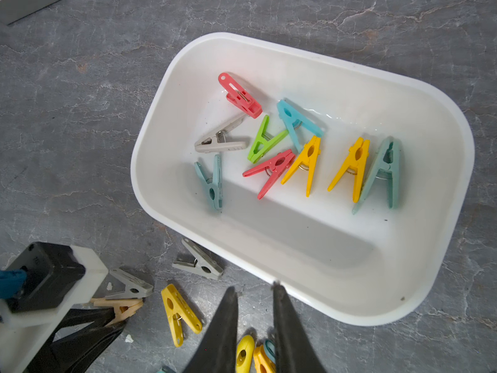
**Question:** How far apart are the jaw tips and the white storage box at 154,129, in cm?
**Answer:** The white storage box at 154,129 is 16.4 cm away.

